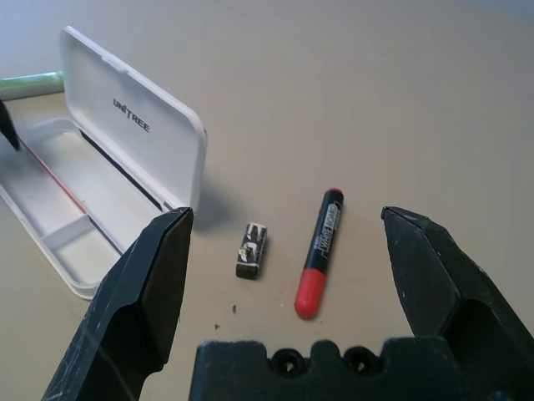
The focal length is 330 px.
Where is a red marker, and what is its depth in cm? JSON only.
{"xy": [314, 275], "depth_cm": 23.6}
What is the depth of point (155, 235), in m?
0.096
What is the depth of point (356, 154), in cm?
35.3
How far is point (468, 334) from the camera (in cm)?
7.6
